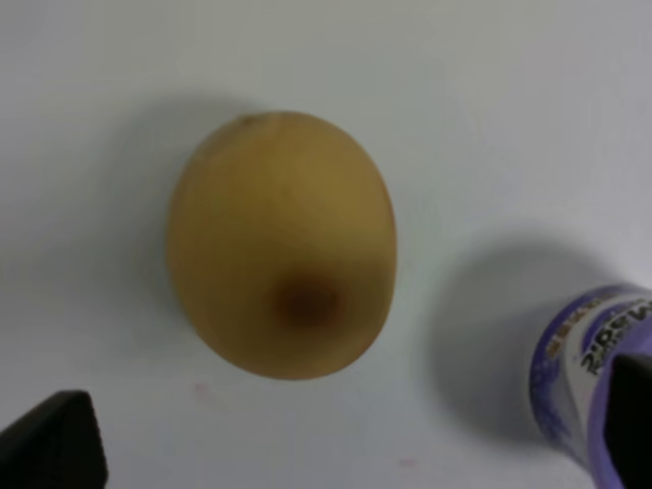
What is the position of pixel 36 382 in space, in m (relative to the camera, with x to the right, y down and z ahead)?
(-0.083, 0.041, 0.179)

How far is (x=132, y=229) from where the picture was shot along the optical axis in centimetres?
18.3

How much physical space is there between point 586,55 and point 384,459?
0.141 meters

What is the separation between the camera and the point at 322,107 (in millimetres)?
189

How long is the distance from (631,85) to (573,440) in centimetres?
11.2

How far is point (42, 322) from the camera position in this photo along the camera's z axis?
178mm

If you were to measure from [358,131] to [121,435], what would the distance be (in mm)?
114

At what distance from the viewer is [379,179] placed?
0.608 feet

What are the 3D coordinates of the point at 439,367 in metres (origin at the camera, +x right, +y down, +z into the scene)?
(0.036, 0.039, 0.193)

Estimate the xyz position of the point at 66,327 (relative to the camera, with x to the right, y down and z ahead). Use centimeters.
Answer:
(-7.4, 2.5, 17.9)

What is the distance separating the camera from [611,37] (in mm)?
197

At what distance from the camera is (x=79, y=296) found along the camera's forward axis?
18.0 centimetres

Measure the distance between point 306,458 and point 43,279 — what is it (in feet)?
0.305

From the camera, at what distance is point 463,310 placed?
0.194 metres

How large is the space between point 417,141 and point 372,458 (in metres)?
0.099

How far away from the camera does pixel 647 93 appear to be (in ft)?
0.656

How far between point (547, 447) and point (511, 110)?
10.9 centimetres

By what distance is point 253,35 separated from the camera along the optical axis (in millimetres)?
186
